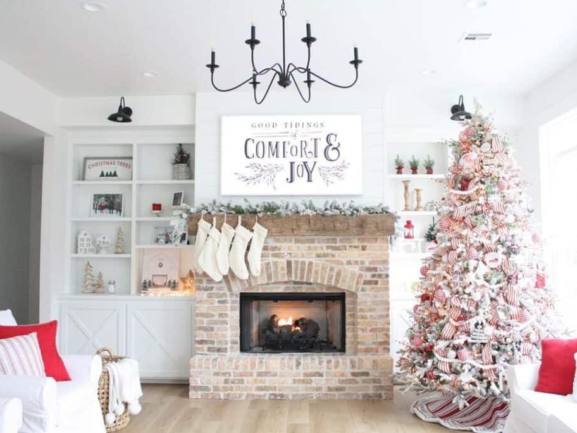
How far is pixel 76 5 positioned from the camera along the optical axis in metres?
3.22

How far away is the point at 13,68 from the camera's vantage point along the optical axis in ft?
14.2

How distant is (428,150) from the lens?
555cm

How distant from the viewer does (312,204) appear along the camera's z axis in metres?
4.66

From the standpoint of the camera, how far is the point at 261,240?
462 centimetres

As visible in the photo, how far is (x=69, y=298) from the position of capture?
5177mm

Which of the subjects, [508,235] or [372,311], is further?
[372,311]

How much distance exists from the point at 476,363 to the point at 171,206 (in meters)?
3.33

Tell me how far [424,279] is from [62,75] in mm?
3445

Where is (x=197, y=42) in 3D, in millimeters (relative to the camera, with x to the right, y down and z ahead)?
(-660, -1260, 3812)

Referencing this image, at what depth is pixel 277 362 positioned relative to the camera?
458 cm

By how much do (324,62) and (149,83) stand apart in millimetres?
1609

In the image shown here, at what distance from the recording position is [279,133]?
4.92 m

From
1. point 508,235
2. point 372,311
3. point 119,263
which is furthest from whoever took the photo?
point 119,263

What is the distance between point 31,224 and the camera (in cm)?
682

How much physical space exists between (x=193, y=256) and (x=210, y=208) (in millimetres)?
973

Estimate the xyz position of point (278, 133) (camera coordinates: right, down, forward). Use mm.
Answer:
(-97, -778, 4920)

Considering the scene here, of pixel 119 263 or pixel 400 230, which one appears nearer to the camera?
pixel 400 230

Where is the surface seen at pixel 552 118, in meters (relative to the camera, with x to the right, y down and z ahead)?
(2.31, -0.86, 4.58)

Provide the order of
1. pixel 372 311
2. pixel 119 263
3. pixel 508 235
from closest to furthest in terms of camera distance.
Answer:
pixel 508 235, pixel 372 311, pixel 119 263

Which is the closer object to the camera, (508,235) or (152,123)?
(508,235)

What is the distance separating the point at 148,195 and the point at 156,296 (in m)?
1.13

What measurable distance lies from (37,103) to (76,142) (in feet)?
2.25
